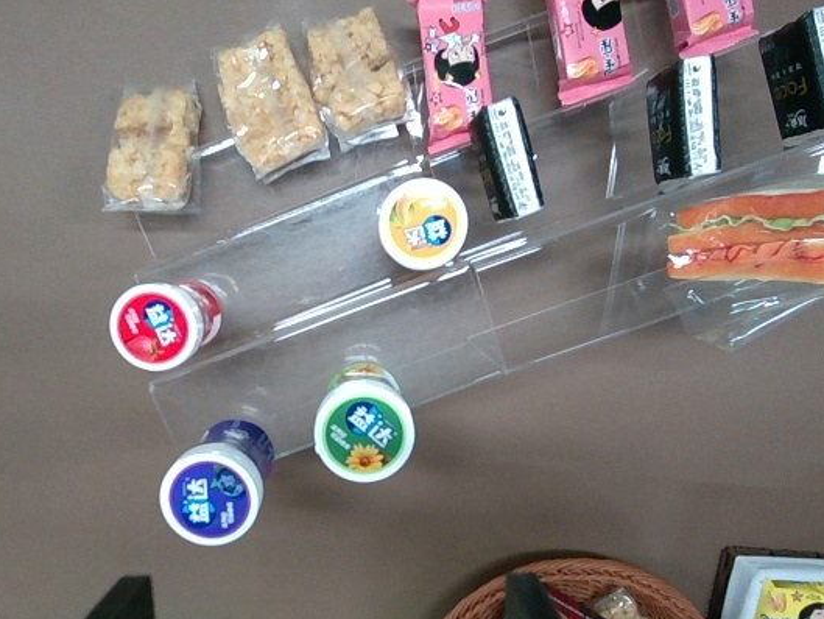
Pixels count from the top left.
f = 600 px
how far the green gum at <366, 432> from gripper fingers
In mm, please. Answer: The green gum at <366, 432> sits 170mm from the gripper's fingertips.
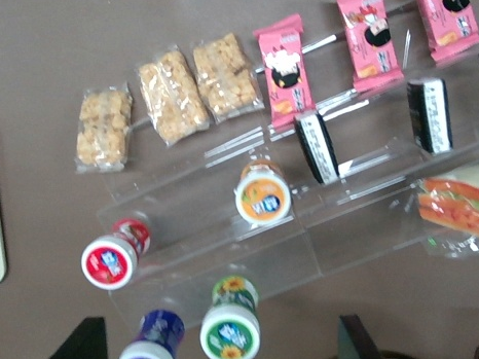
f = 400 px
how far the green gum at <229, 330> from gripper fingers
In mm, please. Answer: The green gum at <229, 330> sits 221mm from the gripper's fingertips.
